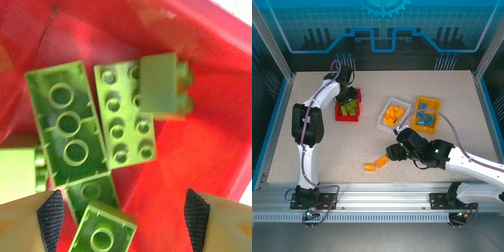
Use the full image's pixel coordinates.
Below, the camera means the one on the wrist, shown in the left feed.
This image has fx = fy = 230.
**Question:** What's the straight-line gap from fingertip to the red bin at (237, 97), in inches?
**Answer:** 2.9

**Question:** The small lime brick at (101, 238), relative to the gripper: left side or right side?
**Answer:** left

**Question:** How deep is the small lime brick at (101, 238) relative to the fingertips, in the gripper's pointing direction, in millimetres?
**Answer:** 19

